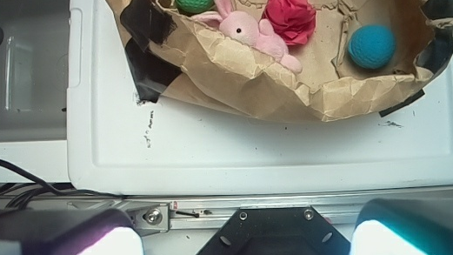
If I nudge the bunny near (249, 28) away from the blue ball near (373, 47), which way does it travel in the photo, right or left?
Left.
After mirroring the image horizontally, which of the two has the larger x coordinate, the bunny near (249, 28) or the blue ball near (373, 47)?
The bunny.
